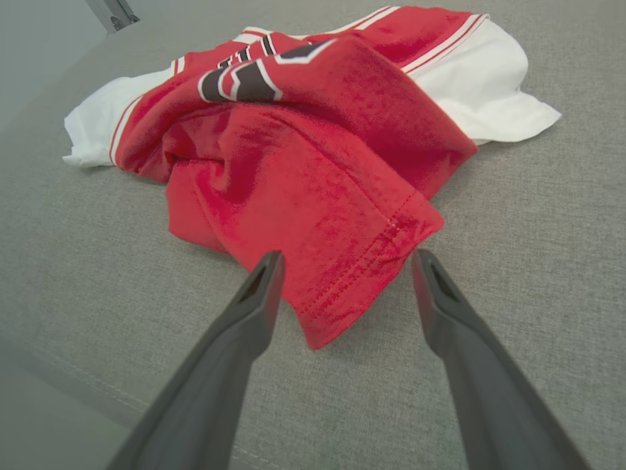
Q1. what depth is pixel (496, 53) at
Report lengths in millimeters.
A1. 203 mm.

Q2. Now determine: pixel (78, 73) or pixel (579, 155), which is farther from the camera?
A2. Pixel (78, 73).

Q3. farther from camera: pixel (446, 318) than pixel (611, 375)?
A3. No.

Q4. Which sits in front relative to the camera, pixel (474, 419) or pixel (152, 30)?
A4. Pixel (474, 419).

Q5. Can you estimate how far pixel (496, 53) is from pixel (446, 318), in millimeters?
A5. 207 mm.

